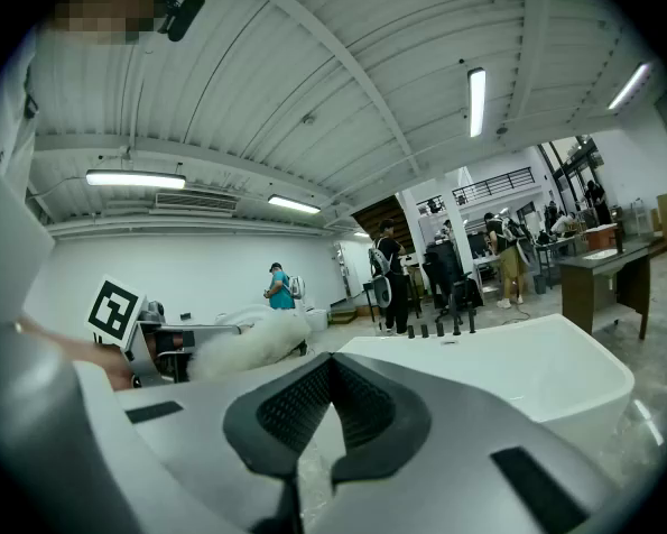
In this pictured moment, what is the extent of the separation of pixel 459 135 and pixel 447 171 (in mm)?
922

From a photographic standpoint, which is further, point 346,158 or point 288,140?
point 346,158

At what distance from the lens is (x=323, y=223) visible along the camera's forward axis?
15.440 feet

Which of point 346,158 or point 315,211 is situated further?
point 315,211

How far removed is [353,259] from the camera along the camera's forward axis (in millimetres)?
5955

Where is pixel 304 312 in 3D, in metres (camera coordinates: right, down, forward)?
(-0.671, 1.044, 3.778)

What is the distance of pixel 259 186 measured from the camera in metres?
2.469

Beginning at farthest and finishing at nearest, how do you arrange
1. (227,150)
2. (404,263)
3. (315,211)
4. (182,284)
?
1. (404,263)
2. (315,211)
3. (182,284)
4. (227,150)

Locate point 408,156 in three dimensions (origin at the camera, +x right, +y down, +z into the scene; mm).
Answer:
(1131, -1680, 2185)

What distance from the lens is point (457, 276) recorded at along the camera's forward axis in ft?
9.701

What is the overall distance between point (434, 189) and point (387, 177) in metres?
5.243

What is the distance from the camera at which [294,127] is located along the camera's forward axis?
5.237 feet

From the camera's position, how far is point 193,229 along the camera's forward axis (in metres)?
2.401

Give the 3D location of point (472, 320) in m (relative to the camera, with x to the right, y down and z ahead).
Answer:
(0.813, 0.308, 0.798)

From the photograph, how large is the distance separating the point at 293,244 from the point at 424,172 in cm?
337.5

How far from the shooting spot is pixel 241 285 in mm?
2937

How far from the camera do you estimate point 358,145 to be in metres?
2.109

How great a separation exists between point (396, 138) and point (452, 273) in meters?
2.656

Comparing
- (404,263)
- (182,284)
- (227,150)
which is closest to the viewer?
(227,150)

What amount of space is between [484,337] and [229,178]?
124.67 inches

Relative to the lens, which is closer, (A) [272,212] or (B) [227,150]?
(B) [227,150]

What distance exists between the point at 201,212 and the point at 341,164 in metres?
2.318

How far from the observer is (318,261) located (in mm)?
4803
